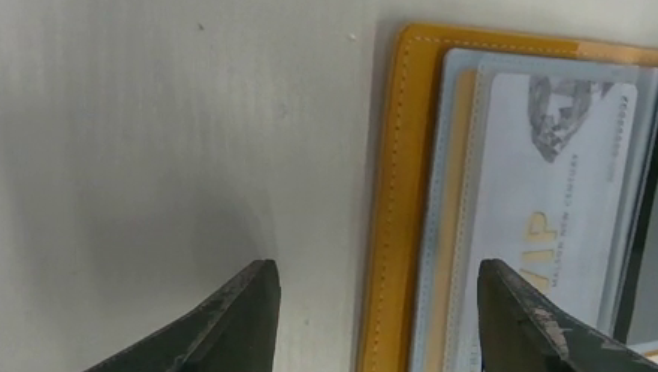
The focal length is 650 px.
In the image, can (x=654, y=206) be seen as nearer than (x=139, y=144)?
No

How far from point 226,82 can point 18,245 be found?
52 mm

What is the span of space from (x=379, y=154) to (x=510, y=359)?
0.214 feet

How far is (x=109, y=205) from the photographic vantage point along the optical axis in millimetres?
136

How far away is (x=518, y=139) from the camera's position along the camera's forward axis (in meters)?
0.171

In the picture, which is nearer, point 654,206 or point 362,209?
point 362,209

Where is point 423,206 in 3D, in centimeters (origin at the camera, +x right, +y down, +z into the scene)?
(2.4, 0.5, 16.4)

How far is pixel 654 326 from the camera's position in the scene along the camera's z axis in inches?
8.27

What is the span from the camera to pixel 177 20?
133 millimetres

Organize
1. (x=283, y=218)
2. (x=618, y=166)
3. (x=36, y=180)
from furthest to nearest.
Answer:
(x=618, y=166), (x=283, y=218), (x=36, y=180)

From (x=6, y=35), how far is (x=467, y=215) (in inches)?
4.40

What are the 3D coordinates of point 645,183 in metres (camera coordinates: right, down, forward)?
(0.098, -0.001, 0.191)

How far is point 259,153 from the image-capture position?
0.478ft

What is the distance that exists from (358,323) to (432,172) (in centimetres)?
4.4

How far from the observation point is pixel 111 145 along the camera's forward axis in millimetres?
133

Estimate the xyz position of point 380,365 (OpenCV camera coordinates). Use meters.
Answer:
(0.014, 0.047, 0.169)

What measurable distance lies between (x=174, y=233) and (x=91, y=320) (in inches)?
0.96

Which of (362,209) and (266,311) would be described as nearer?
(266,311)

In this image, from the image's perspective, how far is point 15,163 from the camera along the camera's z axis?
12.7 centimetres

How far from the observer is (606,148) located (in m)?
0.184

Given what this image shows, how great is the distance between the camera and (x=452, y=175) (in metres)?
0.164

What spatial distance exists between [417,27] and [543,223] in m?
0.070

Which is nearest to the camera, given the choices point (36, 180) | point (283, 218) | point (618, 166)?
point (36, 180)
